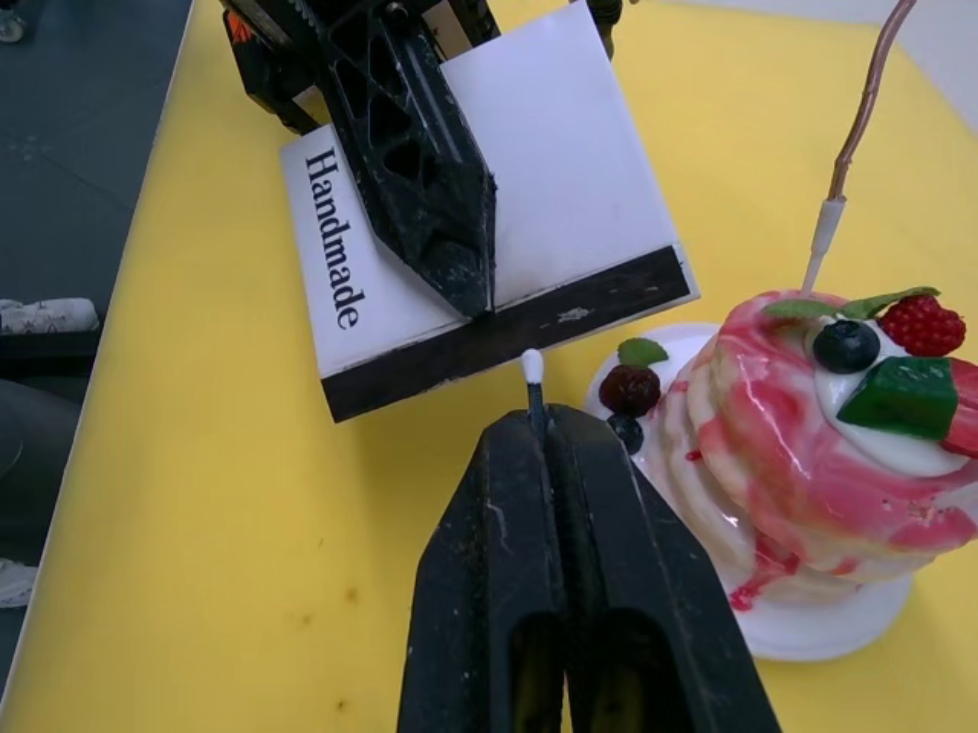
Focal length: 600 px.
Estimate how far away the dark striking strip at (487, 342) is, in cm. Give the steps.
True size ≈ 7.9 cm
Opposite edges: (329, 403), (681, 269)
Size in pixels = sqrt((681 - 329)^2 + (403 - 269)^2) = 377 px
Distance = focal length * true size / size in pixels = 600 * 7.9 / 377 = 12.6 cm
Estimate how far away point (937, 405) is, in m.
0.14
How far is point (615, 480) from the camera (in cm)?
7.1
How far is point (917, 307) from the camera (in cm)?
15.4
